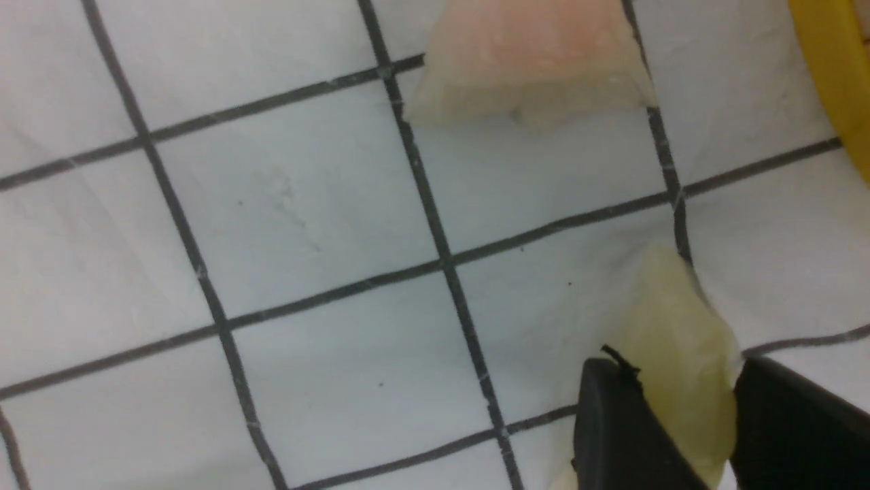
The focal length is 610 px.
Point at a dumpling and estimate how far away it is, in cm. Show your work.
Pixel: (535, 60)
Opposite edges: (425, 63), (643, 63)
Size in the image = 643 − 425 = 218 px
True size ≈ 4.3 cm
Depth = focal length × true size ÷ size in the image = 610 × 4.3 ÷ 218 = 12.0 cm
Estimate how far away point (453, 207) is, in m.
0.126
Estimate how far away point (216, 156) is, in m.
0.122
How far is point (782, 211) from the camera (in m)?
0.130
